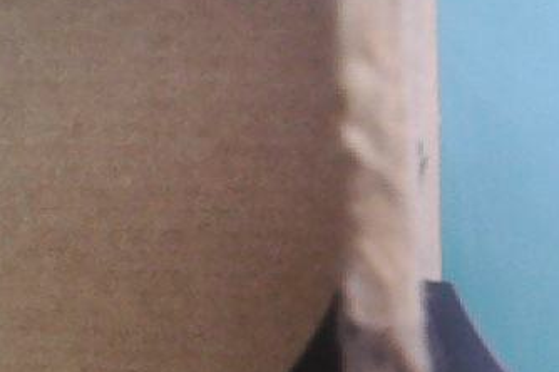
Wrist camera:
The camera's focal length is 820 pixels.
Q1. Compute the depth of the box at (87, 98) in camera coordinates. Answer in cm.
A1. 15.7 centimetres

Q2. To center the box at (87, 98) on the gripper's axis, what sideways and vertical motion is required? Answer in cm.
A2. 5.8 centimetres left, then 2.3 centimetres up

